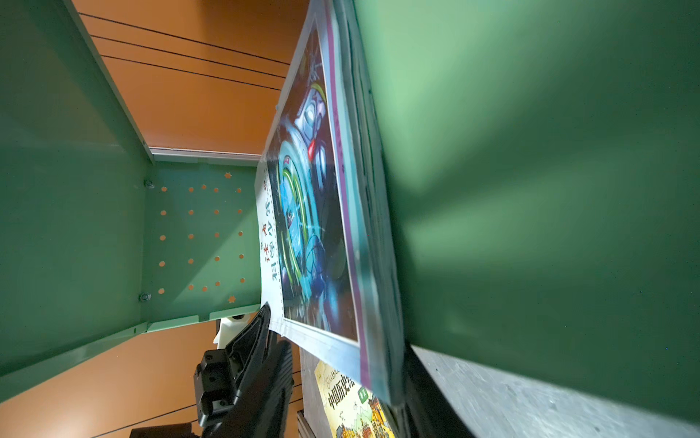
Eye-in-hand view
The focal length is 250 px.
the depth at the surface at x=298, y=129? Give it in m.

It's roughly 0.17 m from the lens.

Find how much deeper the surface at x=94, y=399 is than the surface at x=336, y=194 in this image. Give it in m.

0.45 m farther.

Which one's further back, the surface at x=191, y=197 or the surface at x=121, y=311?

The surface at x=191, y=197 is deeper.

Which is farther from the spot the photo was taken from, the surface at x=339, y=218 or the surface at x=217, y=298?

It's the surface at x=217, y=298.

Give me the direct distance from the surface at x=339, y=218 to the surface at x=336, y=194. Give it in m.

~0.01 m

